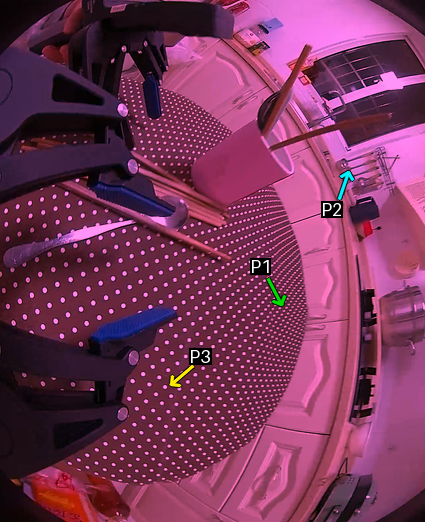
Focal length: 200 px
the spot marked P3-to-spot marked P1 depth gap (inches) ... 6.8
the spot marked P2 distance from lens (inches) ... 51.4
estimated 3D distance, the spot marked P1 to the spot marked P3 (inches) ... 9.2
